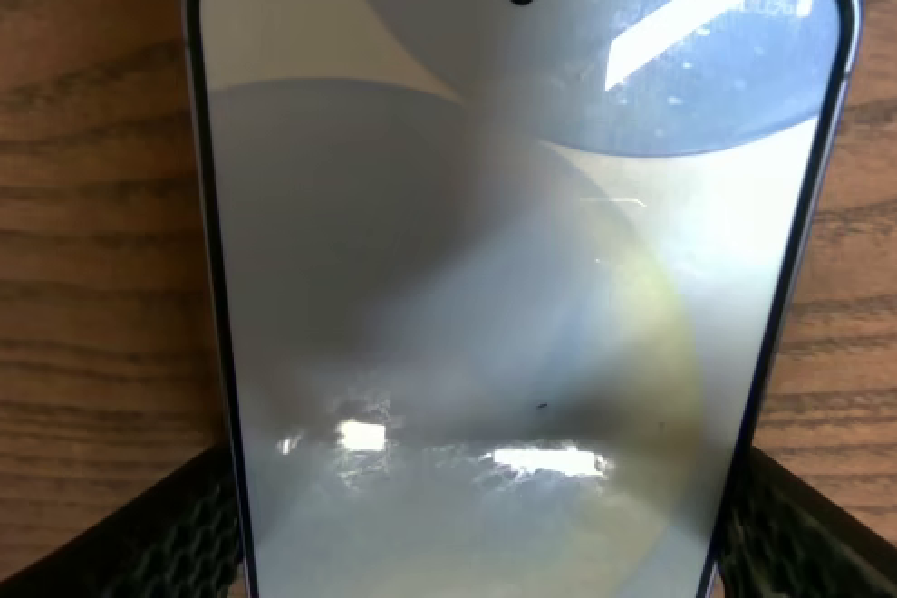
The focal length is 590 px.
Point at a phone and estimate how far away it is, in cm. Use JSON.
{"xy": [513, 125], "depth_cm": 6.7}
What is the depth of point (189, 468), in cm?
8.4
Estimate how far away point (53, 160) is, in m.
0.079
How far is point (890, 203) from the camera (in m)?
0.081
